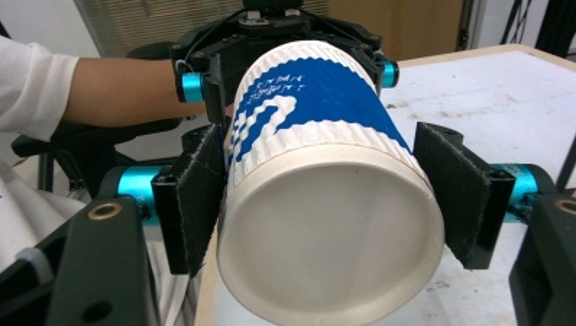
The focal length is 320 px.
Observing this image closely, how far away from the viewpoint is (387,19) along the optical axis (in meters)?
1.79

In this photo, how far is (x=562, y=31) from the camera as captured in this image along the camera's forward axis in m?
1.13

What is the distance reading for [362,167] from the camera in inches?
2.71

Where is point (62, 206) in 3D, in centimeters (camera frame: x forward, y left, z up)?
(35.5, 25.2, -4.9)

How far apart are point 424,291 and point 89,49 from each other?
83.12 inches

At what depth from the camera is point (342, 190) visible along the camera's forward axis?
72mm

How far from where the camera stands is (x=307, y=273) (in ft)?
0.28

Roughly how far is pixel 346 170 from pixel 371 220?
1.6cm

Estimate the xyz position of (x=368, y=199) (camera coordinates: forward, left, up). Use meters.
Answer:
(0.074, -0.019, -0.009)

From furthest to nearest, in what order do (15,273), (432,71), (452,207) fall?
(432,71)
(452,207)
(15,273)

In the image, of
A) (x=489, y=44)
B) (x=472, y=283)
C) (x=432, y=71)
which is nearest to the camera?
(x=472, y=283)

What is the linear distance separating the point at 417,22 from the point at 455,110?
1.65m

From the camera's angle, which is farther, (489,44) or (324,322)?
(489,44)

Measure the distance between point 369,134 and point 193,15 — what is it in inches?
77.25

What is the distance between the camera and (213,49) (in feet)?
0.59

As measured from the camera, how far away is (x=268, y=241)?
0.08m

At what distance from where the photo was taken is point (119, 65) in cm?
38.3

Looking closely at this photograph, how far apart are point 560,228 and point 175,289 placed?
336 mm

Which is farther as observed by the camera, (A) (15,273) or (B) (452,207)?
(B) (452,207)

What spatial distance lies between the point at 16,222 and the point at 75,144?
18.8 centimetres

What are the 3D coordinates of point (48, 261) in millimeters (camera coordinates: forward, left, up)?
(68, 52, -21)

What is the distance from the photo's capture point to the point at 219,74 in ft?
0.51

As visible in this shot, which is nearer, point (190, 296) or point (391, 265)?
point (391, 265)
